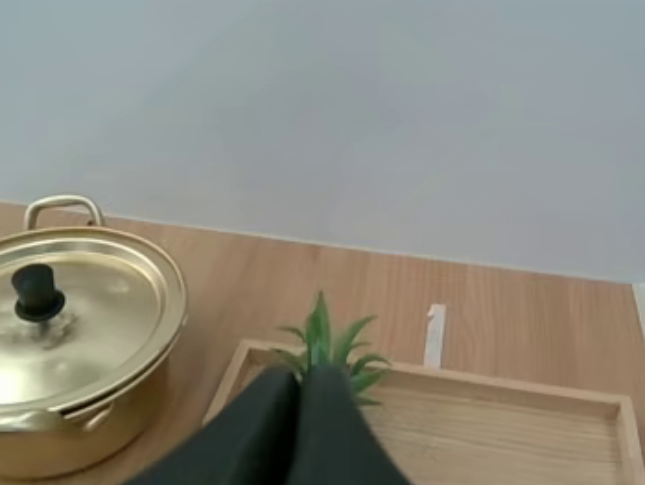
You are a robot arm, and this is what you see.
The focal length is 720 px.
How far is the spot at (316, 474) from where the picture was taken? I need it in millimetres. That's 80 millimetres.
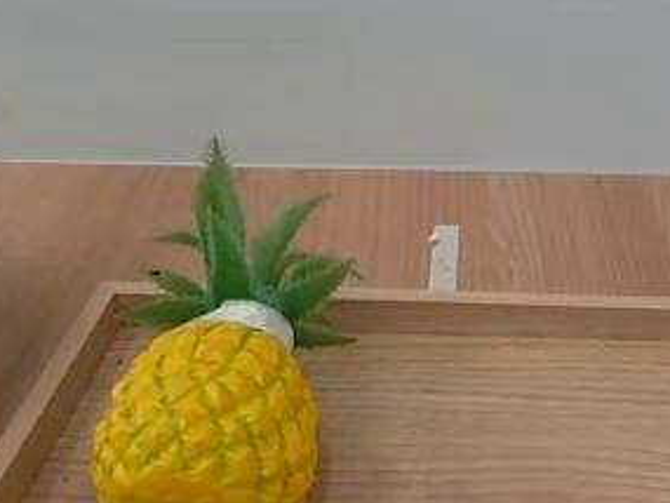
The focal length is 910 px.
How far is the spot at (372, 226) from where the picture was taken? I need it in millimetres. That's 439 millimetres.
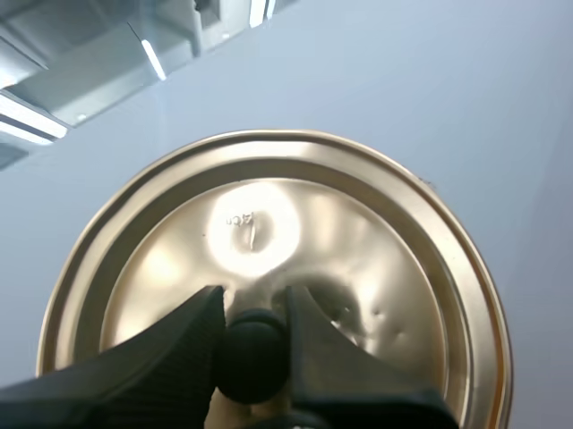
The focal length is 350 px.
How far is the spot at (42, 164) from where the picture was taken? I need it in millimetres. That's 351 millimetres.
